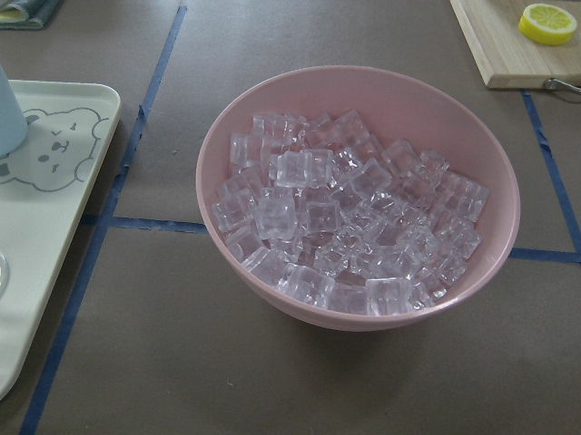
Input: How far back from the lens is the surface at (84, 87)? Reply in plain English.
Output: Estimated at 43 centimeters.
Input: Range to the surface at (442, 351)? Reply in plain English.
Output: Around 30 centimeters.
Input: Of the two, the surface at (481, 276) and the surface at (20, 280), which is closest to the camera? Reply in plain English.
Output: Closer: the surface at (481, 276)
Input: What distance is the surface at (83, 400) from the camera at? Reply in plain English.
Output: It's 28 centimeters away.
Input: Work out how far the surface at (363, 186) is from the camera's viewpoint. Reply in plain English.
Output: Close to 31 centimeters.
Input: Can you tell how far the surface at (31, 149) is from the camera? Reply in plain English.
Output: 39 centimeters or so.
Input: Quick check: how far is the surface at (83, 400) from the surface at (20, 280)? Reply in plain English.
Output: approx 11 centimeters
